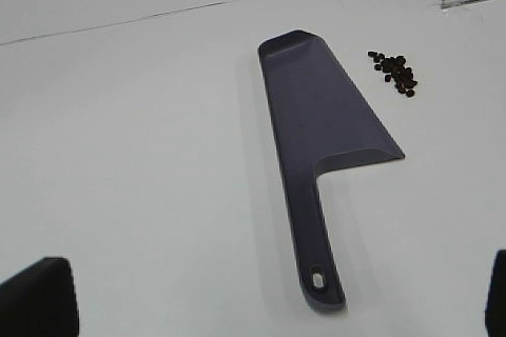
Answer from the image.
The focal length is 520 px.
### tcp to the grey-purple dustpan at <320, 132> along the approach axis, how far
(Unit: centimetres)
39.3 centimetres.

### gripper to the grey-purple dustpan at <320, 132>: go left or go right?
Right.

